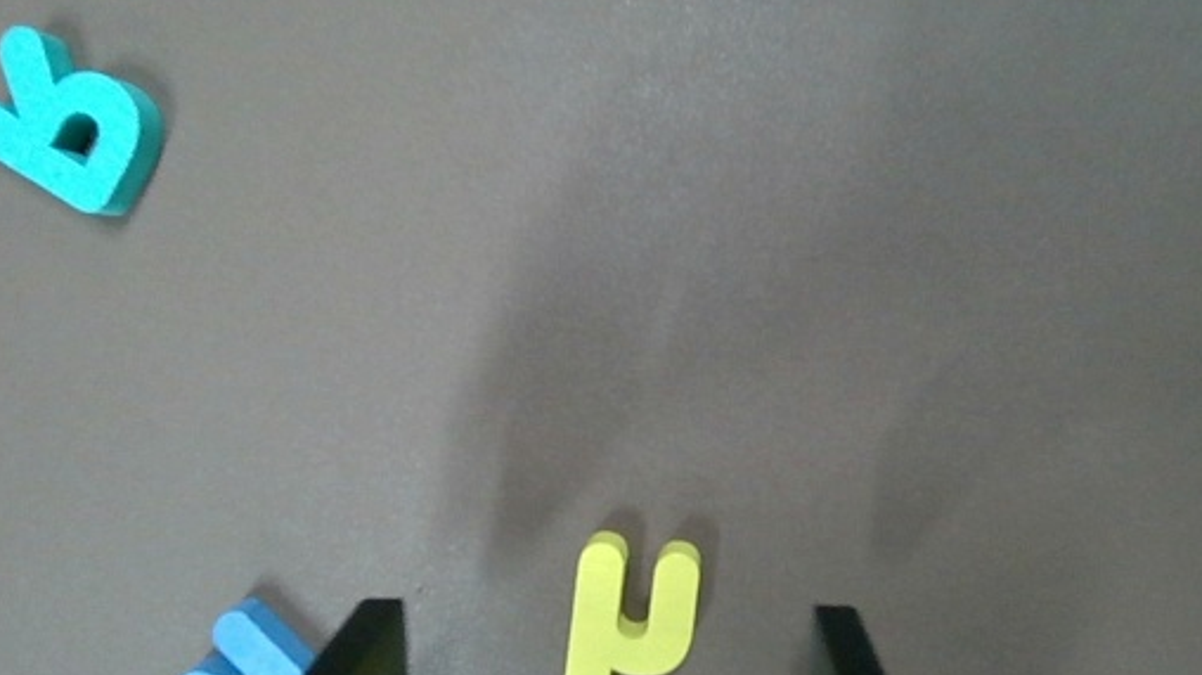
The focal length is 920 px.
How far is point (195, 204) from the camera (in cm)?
18.2
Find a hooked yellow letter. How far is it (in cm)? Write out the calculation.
Position in the image: (606, 643)
Endpoints: (571, 621), (693, 635)
Size in pixels = sqrt((693 - 571)^2 + (635 - 621)^2) = 123 px
Real size ≈ 2.3 cm
Depth = focal length * real size / size in pixels = 920 * 2.3 / 123 = 17.2 cm
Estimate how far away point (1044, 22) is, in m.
0.171
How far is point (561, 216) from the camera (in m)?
0.178
